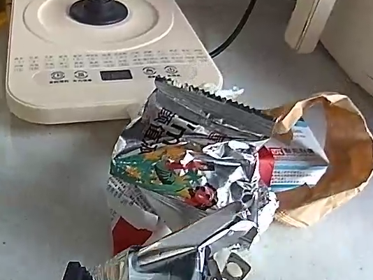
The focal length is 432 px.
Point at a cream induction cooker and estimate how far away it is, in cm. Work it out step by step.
Location: (105, 46)
Endpoints: (6, 53), (205, 48)
Apparent size = √((205 − 6)² + (53 − 48)²) = 199 px
True size ≈ 17.1 cm
Depth = focal length × true size / apparent size = 432 × 17.1 / 199 = 37.1 cm
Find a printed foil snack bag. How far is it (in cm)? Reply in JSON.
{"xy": [181, 158], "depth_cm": 21.5}
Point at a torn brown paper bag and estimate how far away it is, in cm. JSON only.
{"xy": [341, 152], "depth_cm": 26.7}
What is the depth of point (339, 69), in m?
0.42
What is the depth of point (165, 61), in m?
0.35
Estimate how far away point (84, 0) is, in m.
0.39
